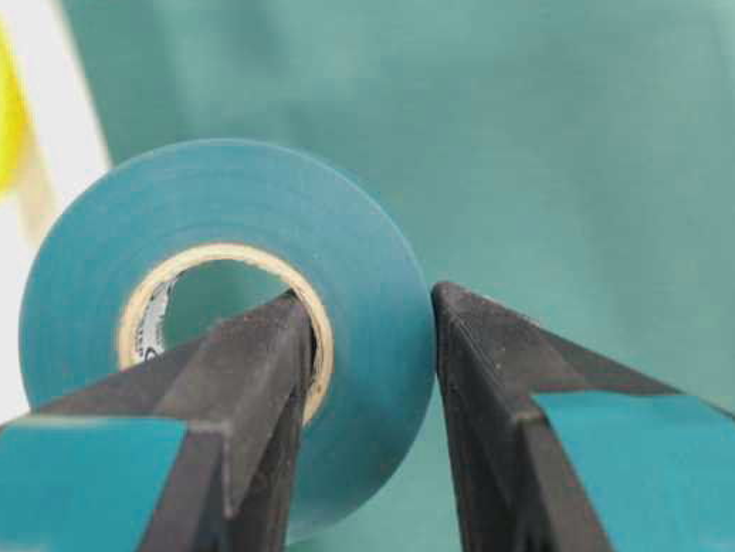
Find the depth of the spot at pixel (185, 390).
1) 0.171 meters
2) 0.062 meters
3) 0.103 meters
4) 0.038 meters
3) 0.103 meters

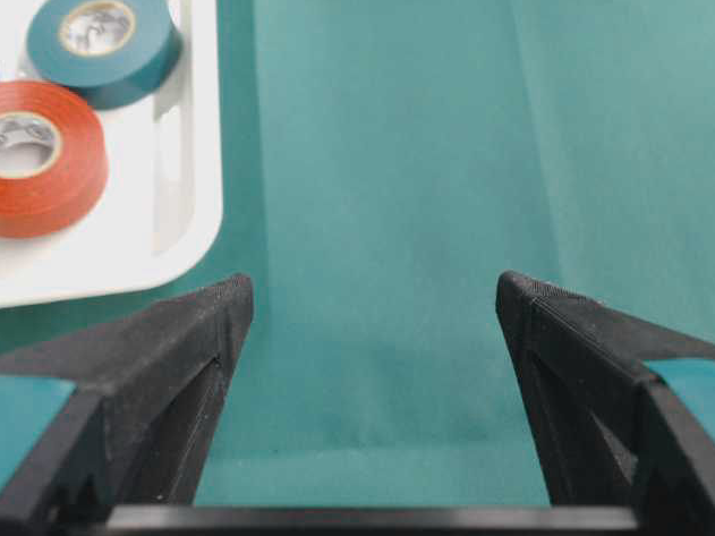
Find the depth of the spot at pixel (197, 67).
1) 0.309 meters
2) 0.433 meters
1) 0.309 meters

